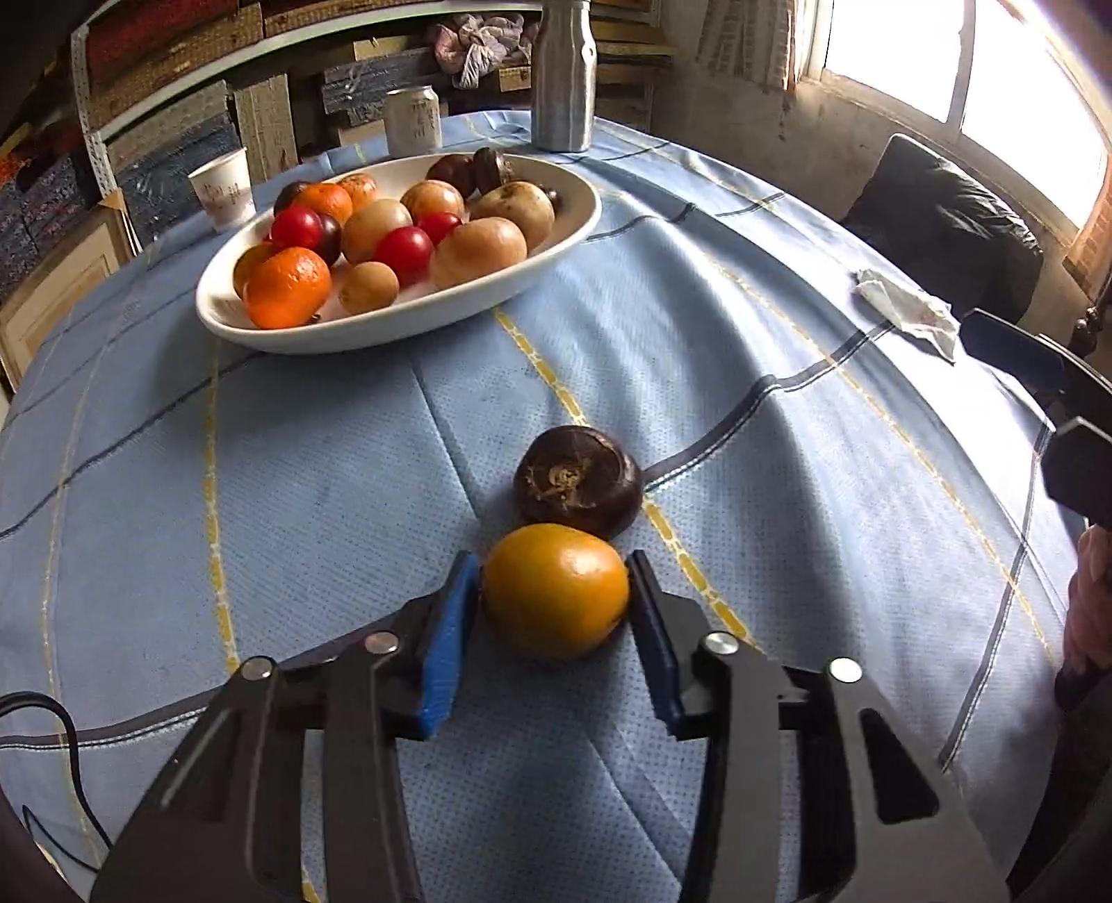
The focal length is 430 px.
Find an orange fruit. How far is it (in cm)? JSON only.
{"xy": [554, 584], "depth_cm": 9.4}
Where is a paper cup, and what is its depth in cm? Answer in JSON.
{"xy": [229, 192], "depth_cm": 28.2}
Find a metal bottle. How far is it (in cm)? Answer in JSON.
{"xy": [561, 130], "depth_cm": 36.6}
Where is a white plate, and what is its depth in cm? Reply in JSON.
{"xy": [422, 308], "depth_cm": 15.0}
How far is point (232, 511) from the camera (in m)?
0.135
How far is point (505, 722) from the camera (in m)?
0.101
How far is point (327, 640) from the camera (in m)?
0.113
